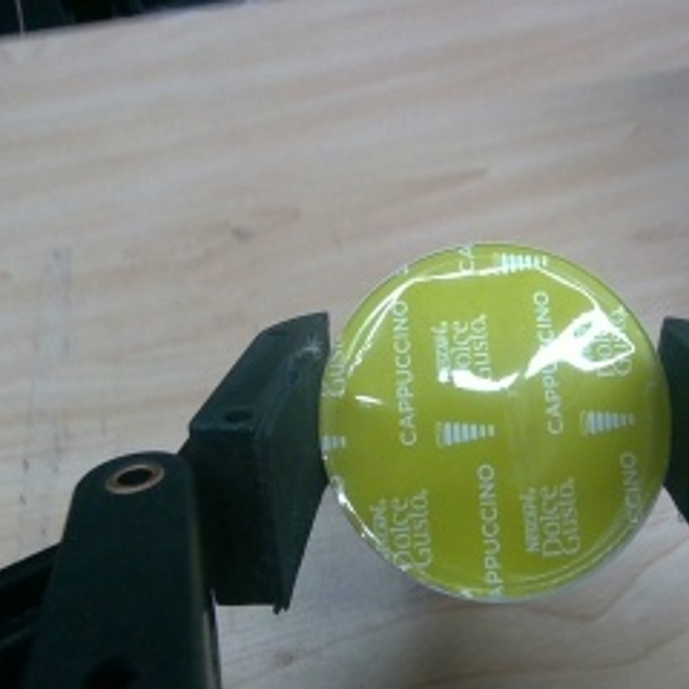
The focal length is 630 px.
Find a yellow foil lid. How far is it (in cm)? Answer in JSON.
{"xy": [498, 394], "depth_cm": 9.0}
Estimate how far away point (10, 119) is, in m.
0.277
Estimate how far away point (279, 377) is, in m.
0.084
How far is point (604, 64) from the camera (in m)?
0.293
